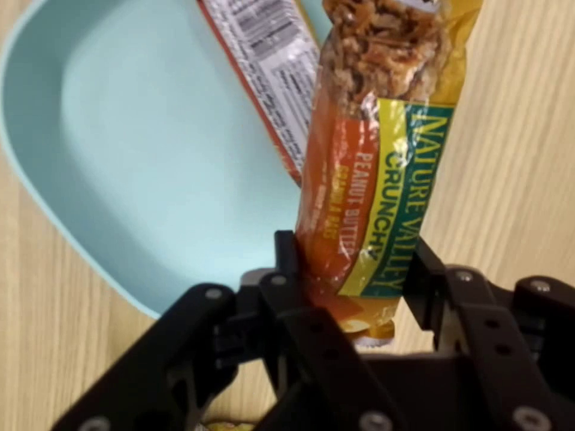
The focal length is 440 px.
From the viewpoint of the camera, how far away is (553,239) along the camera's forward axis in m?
0.262

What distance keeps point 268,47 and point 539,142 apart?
159 millimetres

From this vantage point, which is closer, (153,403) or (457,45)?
(153,403)

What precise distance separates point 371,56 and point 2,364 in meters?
0.281

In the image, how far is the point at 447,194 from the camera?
0.821 ft

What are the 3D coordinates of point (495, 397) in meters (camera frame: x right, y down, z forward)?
(0.035, 0.031, 0.076)

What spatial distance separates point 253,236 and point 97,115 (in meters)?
0.106

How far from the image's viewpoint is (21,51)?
190 mm

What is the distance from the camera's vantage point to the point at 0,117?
0.192 meters

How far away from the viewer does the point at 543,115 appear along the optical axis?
0.241 meters

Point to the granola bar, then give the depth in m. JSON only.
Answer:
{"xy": [379, 162], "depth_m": 0.124}

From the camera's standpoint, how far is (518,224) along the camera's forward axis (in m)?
0.258

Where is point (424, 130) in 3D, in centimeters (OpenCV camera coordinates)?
(3.7, -2.3, 12.0)

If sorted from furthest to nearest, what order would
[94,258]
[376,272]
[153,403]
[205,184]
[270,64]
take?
[205,184]
[94,258]
[270,64]
[376,272]
[153,403]

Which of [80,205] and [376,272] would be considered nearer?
[376,272]

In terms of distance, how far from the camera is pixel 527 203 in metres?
0.255

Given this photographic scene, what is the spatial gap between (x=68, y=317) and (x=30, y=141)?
110mm

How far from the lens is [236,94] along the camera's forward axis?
0.226 metres
